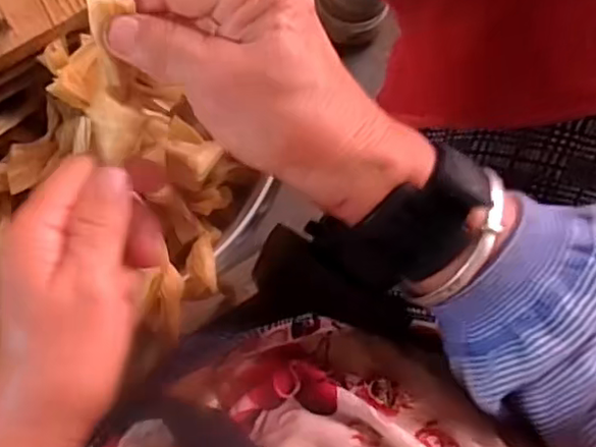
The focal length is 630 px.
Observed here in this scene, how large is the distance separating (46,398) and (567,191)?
0.864 ft

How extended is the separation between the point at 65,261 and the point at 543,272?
7.16 inches

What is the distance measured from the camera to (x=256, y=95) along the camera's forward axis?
0.24 meters

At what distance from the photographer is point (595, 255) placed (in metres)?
0.27

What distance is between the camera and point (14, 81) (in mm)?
350

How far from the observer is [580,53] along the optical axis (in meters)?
0.32

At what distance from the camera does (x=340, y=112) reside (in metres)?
0.25

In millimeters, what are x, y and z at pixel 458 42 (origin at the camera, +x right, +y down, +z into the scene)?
(75, -92, 344)

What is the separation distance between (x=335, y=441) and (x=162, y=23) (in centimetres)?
18.6

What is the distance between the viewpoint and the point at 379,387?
0.31 meters

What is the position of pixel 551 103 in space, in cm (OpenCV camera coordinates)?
(11.1, -5.7, 32.9)

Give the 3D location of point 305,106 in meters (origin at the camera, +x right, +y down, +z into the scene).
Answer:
(0.000, -0.044, 0.240)

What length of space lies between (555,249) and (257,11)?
0.476ft

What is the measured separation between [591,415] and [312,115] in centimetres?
16.0

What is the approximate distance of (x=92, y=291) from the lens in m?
0.23

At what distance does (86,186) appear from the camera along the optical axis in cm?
25.1

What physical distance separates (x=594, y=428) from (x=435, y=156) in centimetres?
12.1

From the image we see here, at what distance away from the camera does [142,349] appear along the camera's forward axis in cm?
38.9
